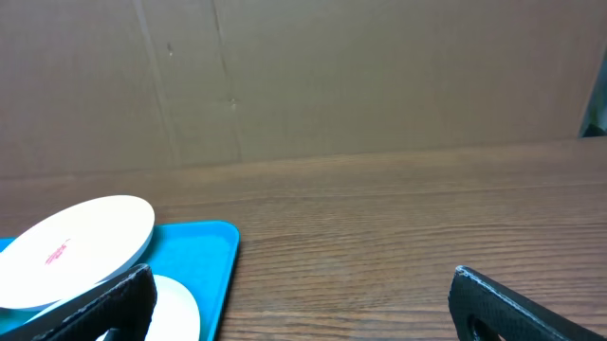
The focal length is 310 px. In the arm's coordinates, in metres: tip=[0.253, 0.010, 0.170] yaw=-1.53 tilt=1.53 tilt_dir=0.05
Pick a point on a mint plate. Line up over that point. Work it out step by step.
Mint plate: pixel (175, 308)
Going straight down, the gripper lands: below the image
Offset right in the image ≈ -0.142 m
Offset up in the image ≈ 0.138 m
Image right, in the arm's axes = (cos(yaw), sin(yaw)) = (cos(-1.53), sin(-1.53)) = (0.041, -0.999)
Image up, in the arm's axes = (-sin(yaw), cos(yaw)) = (0.999, 0.041)
Move = offset right × image right + offset up × image up = -0.142 × (0.041, -0.999) + 0.138 × (0.999, 0.041) = (0.132, 0.148) m
New position = tip + move = (0.253, 0.010) + (0.132, 0.148) = (0.385, 0.158) m
Length of the move = √(0.132² + 0.148²) = 0.198 m
Lined up before moving (within 0.02 m)? 0.198 ≥ 0.02, so no
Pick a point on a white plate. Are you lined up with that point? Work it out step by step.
White plate: pixel (77, 248)
Going straight down, the gripper lands: below the image
Offset right in the image ≈ -0.316 m
Offset up in the image ≈ 0.241 m
Image right, in the arm's axes = (cos(yaw), sin(yaw)) = (cos(-1.53), sin(-1.53)) = (0.041, -0.999)
Image up, in the arm's axes = (-sin(yaw), cos(yaw)) = (0.999, 0.041)
Move = offset right × image right + offset up × image up = -0.316 × (0.041, -0.999) + 0.241 × (0.999, 0.041) = (0.228, 0.326) m
New position = tip + move = (0.253, 0.010) + (0.228, 0.326) = (0.481, 0.336) m
Length of the move = √(0.228² + 0.326²) = 0.398 m
Lined up (within 0.02 m)? 0.398 ≥ 0.02, so no
